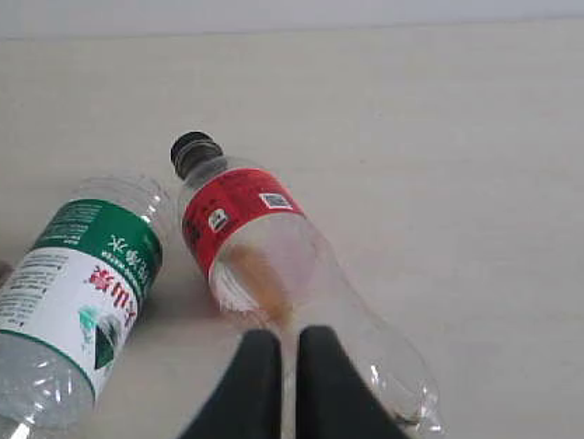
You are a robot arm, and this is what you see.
Q1. How far away from the viewer does the surface at (151, 107) sit, in metres? Leave out the unit.
A1. 0.569

Q2. In this picture, how far from the camera is the surface at (238, 24), in metres? Leave out the unit.
A2. 0.670

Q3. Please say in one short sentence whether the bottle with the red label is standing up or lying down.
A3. It is lying down on its side.

Q4. distance from camera to the surface at (546, 410), in metres? Leave out the unit.
A4. 0.318

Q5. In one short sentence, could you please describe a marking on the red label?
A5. The red label has a small square code printed on a white patch.

Q6. How far back is the surface at (475, 340) relative to the green-and-white label bottle near (55, 321), as seen by the camera, in metres? Leave out the unit.
A6. 0.053

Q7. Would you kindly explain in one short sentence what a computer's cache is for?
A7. A cache keeps frequently used data close at hand so it can be accessed faster.

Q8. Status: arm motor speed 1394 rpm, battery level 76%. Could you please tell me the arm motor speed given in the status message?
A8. 1394 rpm

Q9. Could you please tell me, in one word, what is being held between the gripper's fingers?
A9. Nothing

